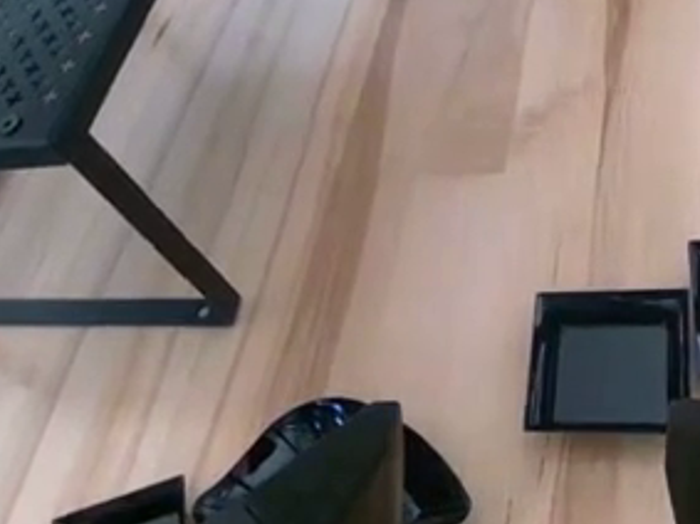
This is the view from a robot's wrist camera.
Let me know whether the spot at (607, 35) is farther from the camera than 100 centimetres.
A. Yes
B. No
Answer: B. No
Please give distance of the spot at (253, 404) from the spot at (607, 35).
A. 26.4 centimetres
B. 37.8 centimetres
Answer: A. 26.4 centimetres
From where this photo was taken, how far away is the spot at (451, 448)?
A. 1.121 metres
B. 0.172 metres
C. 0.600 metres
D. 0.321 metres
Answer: D. 0.321 metres
